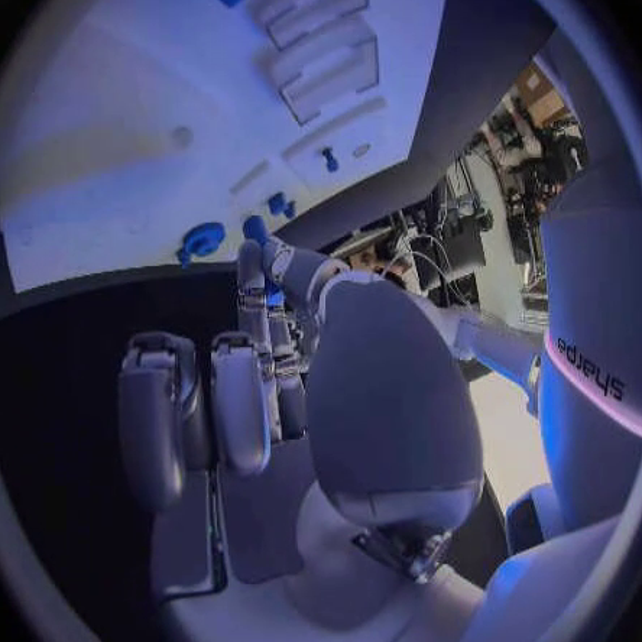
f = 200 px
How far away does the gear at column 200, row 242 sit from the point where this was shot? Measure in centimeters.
Its depth is about 22.8 centimeters.

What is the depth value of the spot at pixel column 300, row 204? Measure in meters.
Roughly 0.289 meters.

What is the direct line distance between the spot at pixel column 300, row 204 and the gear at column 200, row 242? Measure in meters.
It's about 0.158 meters.

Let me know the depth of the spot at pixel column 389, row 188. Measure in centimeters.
Roughly 39.0 centimeters.

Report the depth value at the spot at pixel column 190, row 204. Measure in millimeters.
163 millimeters, roughly.

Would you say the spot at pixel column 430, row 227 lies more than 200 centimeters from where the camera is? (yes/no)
no

